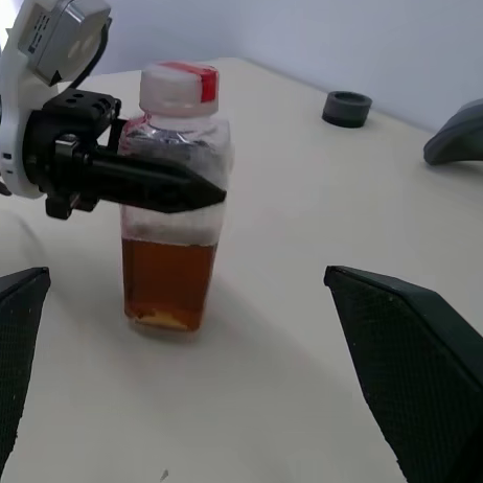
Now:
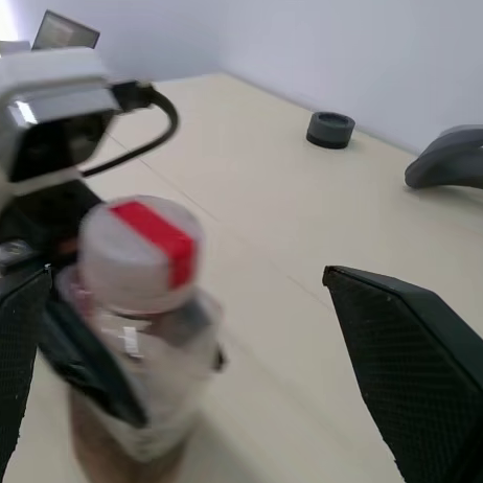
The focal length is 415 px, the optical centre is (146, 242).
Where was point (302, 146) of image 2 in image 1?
[319, 126]
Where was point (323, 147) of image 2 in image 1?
[340, 126]
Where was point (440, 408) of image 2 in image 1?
on the gripper
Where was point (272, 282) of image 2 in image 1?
[298, 251]
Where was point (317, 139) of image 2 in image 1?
[333, 118]
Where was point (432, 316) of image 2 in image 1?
on the gripper
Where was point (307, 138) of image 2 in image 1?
[323, 117]
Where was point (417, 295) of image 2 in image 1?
on the gripper
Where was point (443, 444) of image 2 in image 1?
on the gripper
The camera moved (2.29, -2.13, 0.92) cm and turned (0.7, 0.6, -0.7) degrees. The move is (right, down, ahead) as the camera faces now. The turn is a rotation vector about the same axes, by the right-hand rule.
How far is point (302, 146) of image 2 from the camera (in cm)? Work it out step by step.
Match in image 1: (319, 126)
Lens distortion: small
Corrected for the turn = (319, 126) rotated by (-0.7, -0.6, 0.7) degrees = (315, 134)
Shift in x = 315 - 302 = 13 px
Pixels from centre = 315 - 146 = 169 px
Depth = (focal length × move right - pixels from centre × move ahead) / shift = (415 × 2.29 - 169 × 0.92) / 13 = (950.35 - 155.48) / 13 = 794.87 / 13 = 61.1 cm
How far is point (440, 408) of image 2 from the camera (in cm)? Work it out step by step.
Match in image 1: it moves with the camera, so can't triangulate
Depth by eye ≈ 6.4 cm
